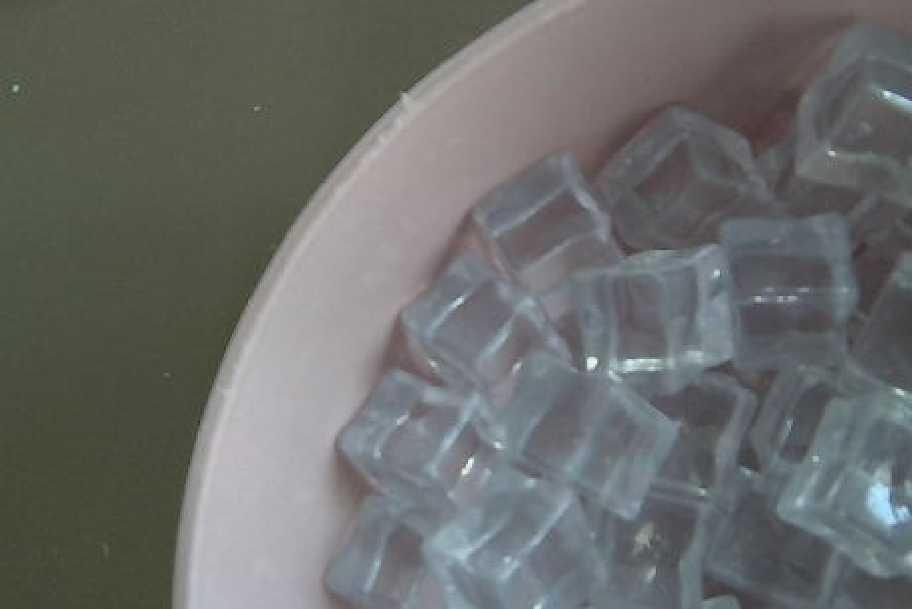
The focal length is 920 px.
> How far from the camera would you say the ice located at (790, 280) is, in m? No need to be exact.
0.17 m.
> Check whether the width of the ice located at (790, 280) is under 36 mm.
Yep.
